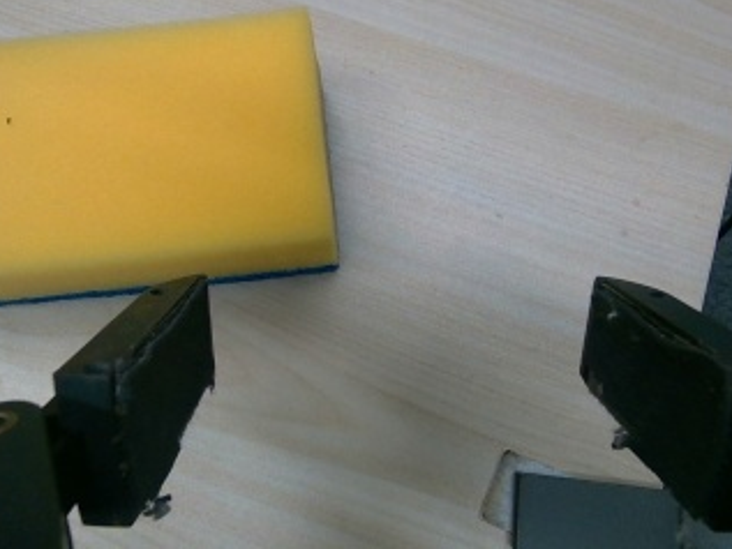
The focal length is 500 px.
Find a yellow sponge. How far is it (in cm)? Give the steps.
Position in the image: (121, 169)
Edge pixels: (92, 33), (118, 287)
Span in the image = √((118 − 92)² + (287 − 33)²) = 255 px
Physical span ≈ 7.0 cm
Depth = focal length × physical span / span in the image = 500 × 7.0 / 255 = 13.7 cm
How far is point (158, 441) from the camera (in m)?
0.07
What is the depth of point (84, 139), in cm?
12.9
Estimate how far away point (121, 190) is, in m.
0.13
